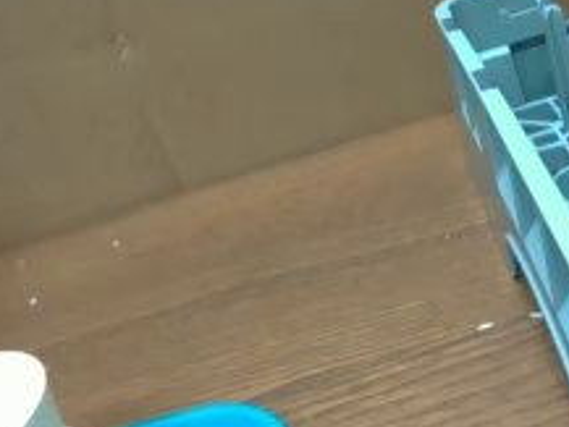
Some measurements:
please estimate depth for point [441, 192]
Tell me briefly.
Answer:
529 mm from the camera.
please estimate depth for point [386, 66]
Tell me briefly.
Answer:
613 mm from the camera.
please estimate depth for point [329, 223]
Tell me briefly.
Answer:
546 mm from the camera.
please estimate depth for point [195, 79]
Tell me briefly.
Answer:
621 mm from the camera.
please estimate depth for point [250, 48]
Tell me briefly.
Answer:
608 mm from the camera.
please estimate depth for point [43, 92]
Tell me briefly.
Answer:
628 mm from the camera.
